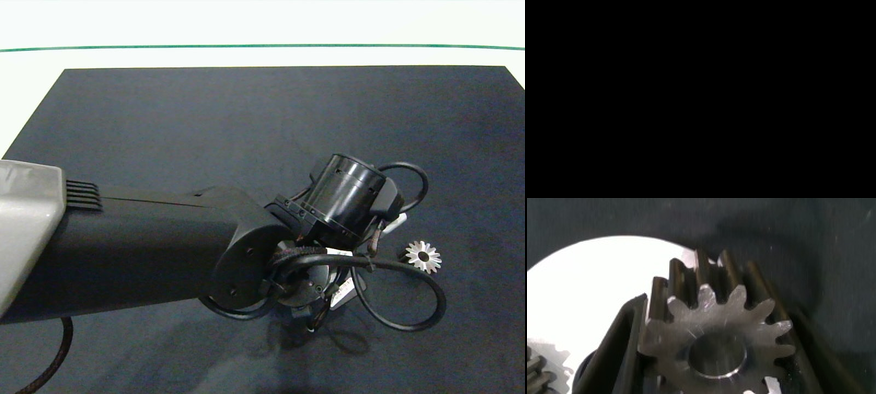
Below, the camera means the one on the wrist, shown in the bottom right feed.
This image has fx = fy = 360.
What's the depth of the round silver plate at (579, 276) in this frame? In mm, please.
Roughly 146 millimetres
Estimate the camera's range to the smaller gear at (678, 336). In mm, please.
Roughly 92 millimetres
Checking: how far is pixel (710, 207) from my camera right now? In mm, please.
Roughly 146 millimetres
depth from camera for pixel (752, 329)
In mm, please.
Roughly 93 millimetres
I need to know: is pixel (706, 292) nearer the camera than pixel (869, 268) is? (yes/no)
Yes
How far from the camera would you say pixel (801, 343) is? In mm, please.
Roughly 99 millimetres
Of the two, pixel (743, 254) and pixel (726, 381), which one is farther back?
Pixel (743, 254)
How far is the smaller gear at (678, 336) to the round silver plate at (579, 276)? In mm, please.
Roughly 72 millimetres
